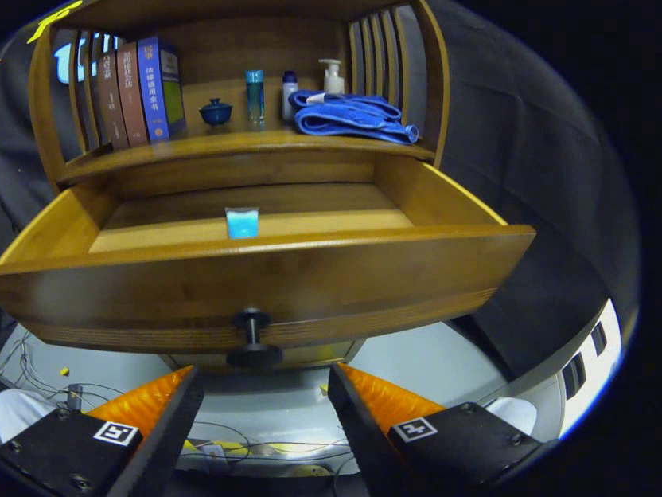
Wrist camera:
point (435,165) distance from lens (cm) = 34.1
depth of point (427,408) (cm) = 8.5
depth at point (227,145) (cm) = 28.0
depth to point (413,209) (cm) = 38.5
camera-to-point (344,161) distance (cm) = 44.8
